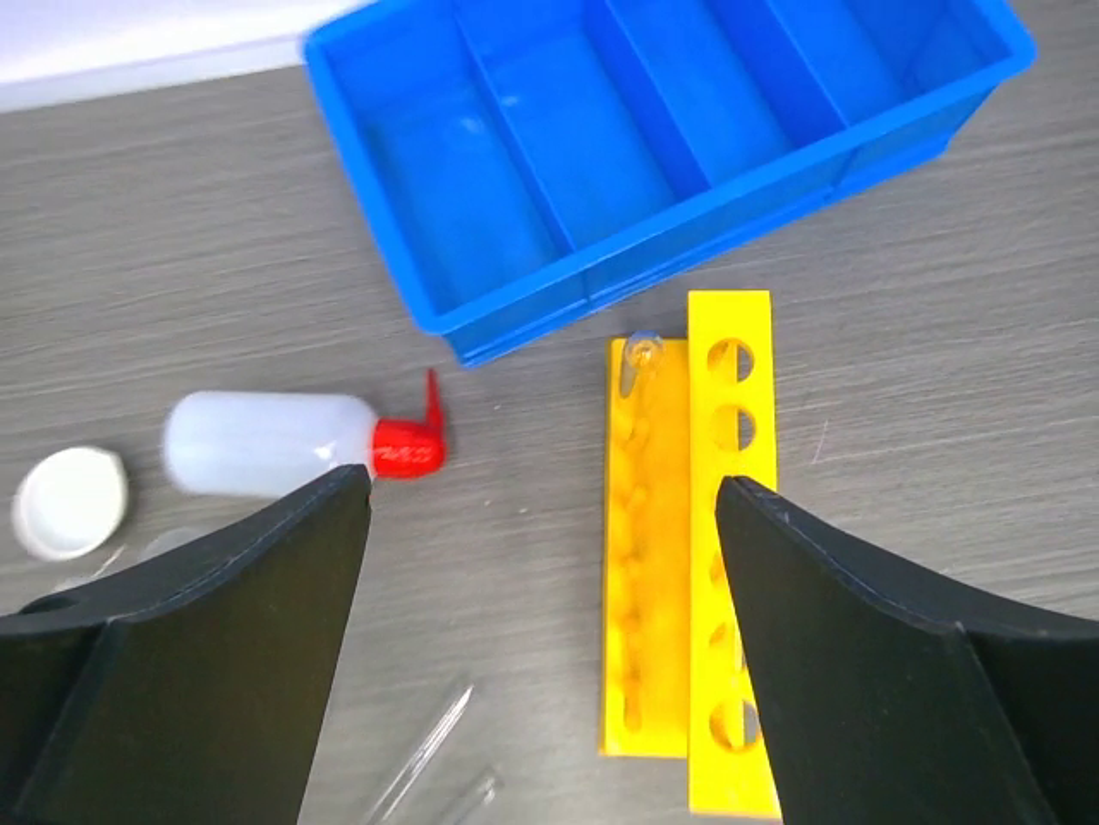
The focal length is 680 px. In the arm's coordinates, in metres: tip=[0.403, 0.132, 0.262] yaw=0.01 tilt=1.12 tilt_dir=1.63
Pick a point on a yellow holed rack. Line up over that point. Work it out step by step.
Yellow holed rack: pixel (692, 425)
Going straight down, the gripper lands at: (586, 546)
Offset right in the picture: about 0.053 m
Offset up in the picture: about 0.050 m
Picture right, in the arm's axes = (cos(yaw), sin(yaw)) = (cos(0.01), sin(0.01)) = (1.000, 0.010)
Picture up, in the arm's axes = (-sin(yaw), cos(yaw)) = (-0.010, 1.000)
Move = offset right * picture right + offset up * picture up = 0.053 * (1.000, 0.010) + 0.050 * (-0.010, 1.000) = (0.052, 0.051) m
New position = tip + move = (0.403, 0.132) + (0.052, 0.051) = (0.455, 0.183) m
Length of the move = sqrt(0.052^2 + 0.051^2) = 0.073 m
Lined up already (within 0.02 m)? 0.073 >= 0.02, so no
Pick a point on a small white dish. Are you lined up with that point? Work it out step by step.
Small white dish: pixel (71, 502)
Going straight down, the gripper lands at: (586, 546)
Offset right in the picture: about -0.308 m
Offset up in the picture: about 0.022 m
Picture right, in the arm's axes = (cos(yaw), sin(yaw)) = (cos(0.01), sin(0.01)) = (1.000, 0.010)
Picture up, in the arm's axes = (-sin(yaw), cos(yaw)) = (-0.010, 1.000)
Move = offset right * picture right + offset up * picture up = -0.308 * (1.000, 0.010) + 0.022 * (-0.010, 1.000) = (-0.308, 0.019) m
New position = tip + move = (0.403, 0.132) + (-0.308, 0.019) = (0.095, 0.151) m
Length of the move = sqrt((-0.308)^2 + 0.019^2) = 0.309 m
Lined up (within 0.02 m)? 0.309 >= 0.02, so no
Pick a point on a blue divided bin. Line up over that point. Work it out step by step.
Blue divided bin: pixel (646, 103)
Going straight down, the gripper lands at: (586, 546)
Offset right in the picture: about 0.039 m
Offset up in the picture: about 0.258 m
Picture right, in the arm's axes = (cos(yaw), sin(yaw)) = (cos(0.01), sin(0.01)) = (1.000, 0.010)
Picture up, in the arm's axes = (-sin(yaw), cos(yaw)) = (-0.010, 1.000)
Move = offset right * picture right + offset up * picture up = 0.039 * (1.000, 0.010) + 0.258 * (-0.010, 1.000) = (0.036, 0.258) m
New position = tip + move = (0.403, 0.132) + (0.036, 0.258) = (0.439, 0.390) m
Length of the move = sqrt(0.036^2 + 0.258^2) = 0.260 m
Lined up already (within 0.02 m)? 0.260 >= 0.02, so no
